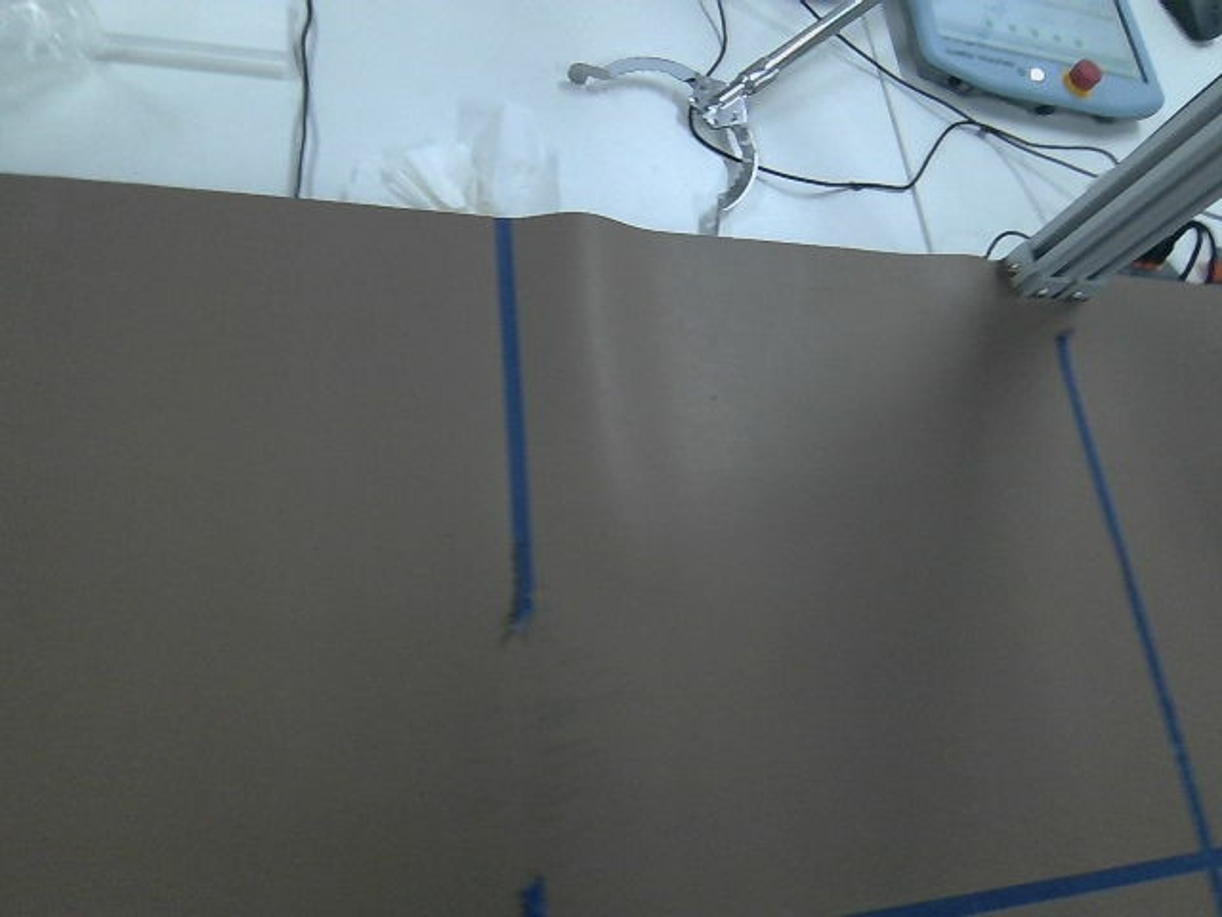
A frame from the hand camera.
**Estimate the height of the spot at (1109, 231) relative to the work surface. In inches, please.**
~3.1 inches

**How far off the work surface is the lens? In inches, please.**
~16.8 inches

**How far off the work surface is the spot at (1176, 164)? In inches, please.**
~5.5 inches

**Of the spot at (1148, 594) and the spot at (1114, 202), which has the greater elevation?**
the spot at (1114, 202)

